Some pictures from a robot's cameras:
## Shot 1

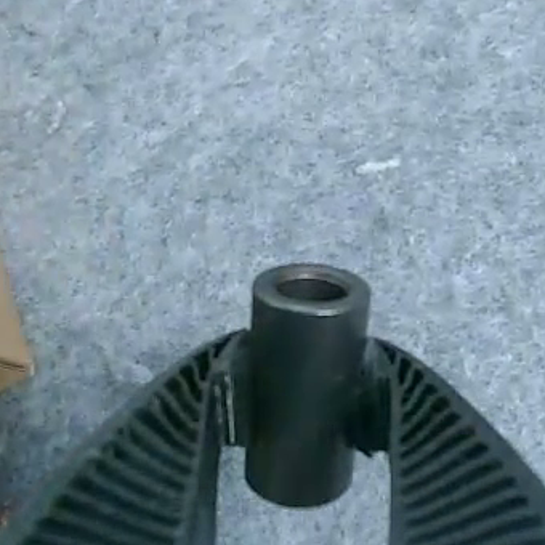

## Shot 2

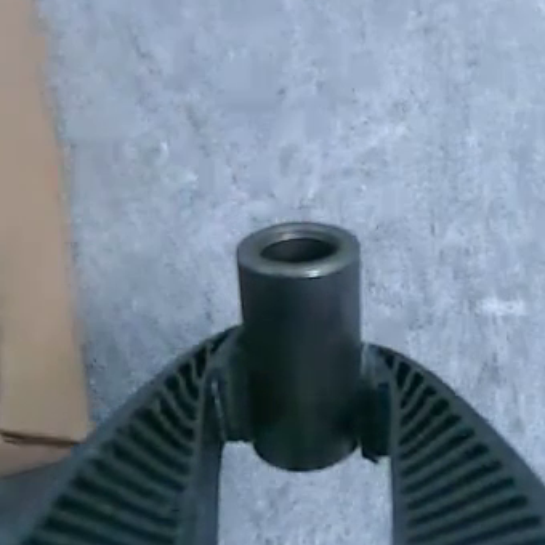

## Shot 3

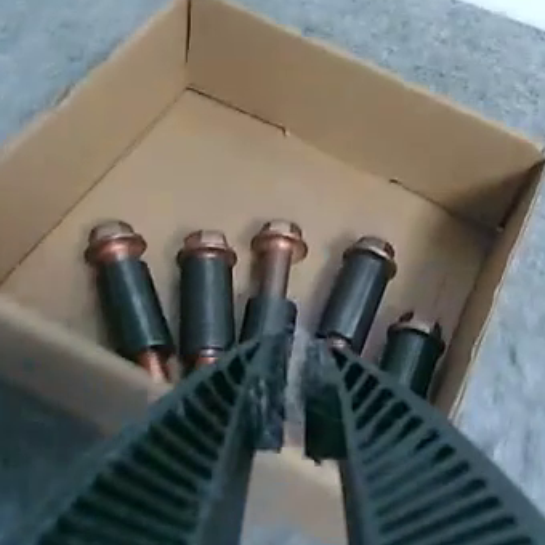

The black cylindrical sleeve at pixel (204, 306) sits 237 mm from the camera.
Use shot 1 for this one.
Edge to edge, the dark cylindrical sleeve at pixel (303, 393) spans 17 mm.
